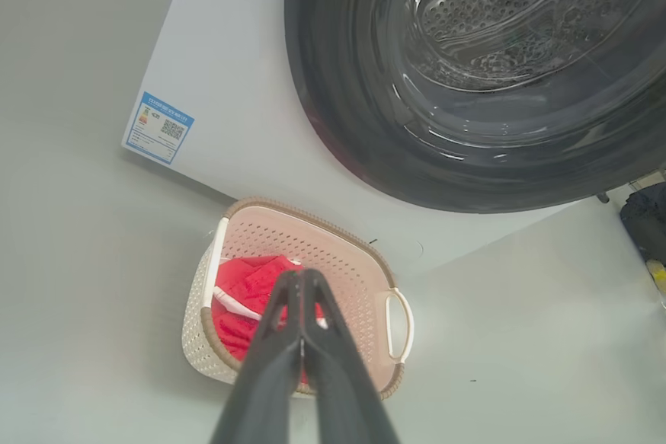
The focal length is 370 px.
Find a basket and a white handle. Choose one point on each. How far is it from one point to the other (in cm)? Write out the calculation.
Basket: pixel (265, 229), depth: about 53.1 cm
White handle: pixel (401, 356), depth: about 51.2 cm
Offset in the image plane: about 25.7 cm
Depth offset = 53.1 - 51.2 = 1.9 cm
Distance = sqrt(offset in the image plane^2 + depth offset^2) = sqrt(25.7^2 + 1.9^2) = 25.8 cm
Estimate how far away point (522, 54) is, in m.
0.394
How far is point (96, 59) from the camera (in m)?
0.595
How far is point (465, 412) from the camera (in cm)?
77.9
